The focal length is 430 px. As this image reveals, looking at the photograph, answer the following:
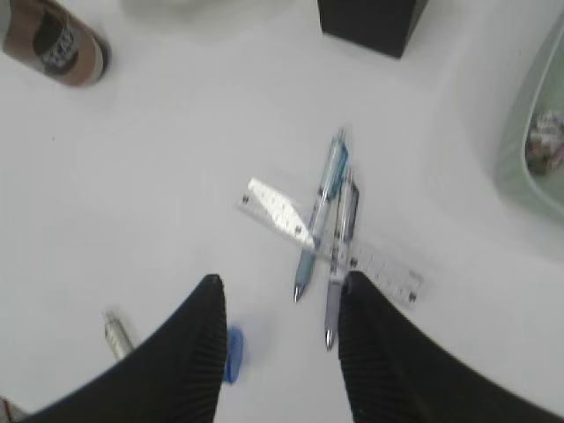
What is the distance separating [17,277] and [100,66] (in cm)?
20.2

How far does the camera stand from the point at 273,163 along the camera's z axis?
36.3 cm

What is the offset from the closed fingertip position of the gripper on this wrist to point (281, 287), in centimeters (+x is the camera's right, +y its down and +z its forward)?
(0.0, 5.0, 23.0)

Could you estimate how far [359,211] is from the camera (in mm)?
348

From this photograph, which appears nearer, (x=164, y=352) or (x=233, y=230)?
(x=164, y=352)

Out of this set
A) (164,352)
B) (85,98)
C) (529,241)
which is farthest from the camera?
(85,98)

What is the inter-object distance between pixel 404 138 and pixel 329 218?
3.46 inches

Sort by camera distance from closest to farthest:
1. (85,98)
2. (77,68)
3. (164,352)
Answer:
(164,352), (77,68), (85,98)

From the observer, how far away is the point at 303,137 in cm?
36.2

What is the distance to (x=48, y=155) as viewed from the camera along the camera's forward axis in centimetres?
39.7

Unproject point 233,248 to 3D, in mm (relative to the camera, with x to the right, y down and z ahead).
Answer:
(-41, 45, 360)

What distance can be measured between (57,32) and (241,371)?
0.966ft

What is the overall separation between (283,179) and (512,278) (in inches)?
7.45

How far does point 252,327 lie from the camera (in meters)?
0.352

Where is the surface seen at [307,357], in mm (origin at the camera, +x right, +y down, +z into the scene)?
(19, 128, 342)

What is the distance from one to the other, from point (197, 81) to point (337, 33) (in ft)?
0.418

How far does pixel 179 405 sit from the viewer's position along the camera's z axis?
7.2cm

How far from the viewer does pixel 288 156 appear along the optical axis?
0.362 m

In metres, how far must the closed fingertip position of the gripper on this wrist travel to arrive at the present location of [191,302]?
0.030

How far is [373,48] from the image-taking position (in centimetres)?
36.1

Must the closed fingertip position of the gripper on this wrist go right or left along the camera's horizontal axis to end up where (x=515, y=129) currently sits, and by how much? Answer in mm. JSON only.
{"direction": "right", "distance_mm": 144}

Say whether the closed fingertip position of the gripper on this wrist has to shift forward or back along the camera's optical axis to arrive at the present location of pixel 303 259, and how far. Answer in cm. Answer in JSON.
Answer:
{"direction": "forward", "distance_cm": 22.0}

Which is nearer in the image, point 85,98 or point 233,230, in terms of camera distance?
point 233,230

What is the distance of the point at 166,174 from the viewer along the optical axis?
37.7cm

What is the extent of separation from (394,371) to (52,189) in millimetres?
394

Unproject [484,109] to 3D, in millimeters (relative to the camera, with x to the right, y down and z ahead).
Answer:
(157, -67, 341)

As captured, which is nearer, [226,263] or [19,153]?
[226,263]
